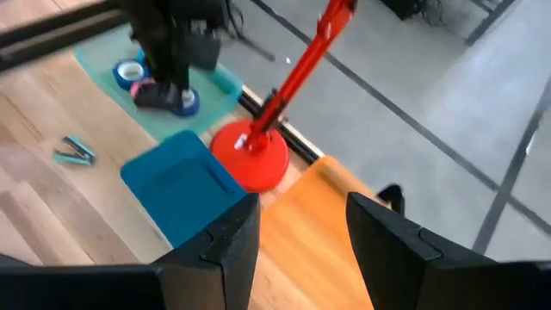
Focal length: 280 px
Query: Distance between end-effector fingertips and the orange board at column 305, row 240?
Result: around 38.5 cm
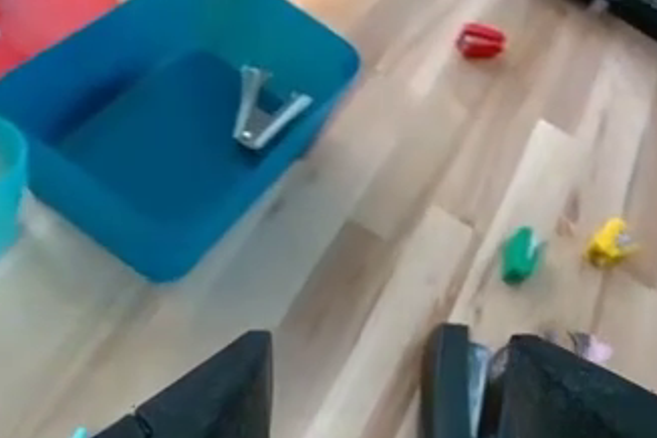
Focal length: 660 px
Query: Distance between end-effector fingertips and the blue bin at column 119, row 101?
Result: around 35.8 cm
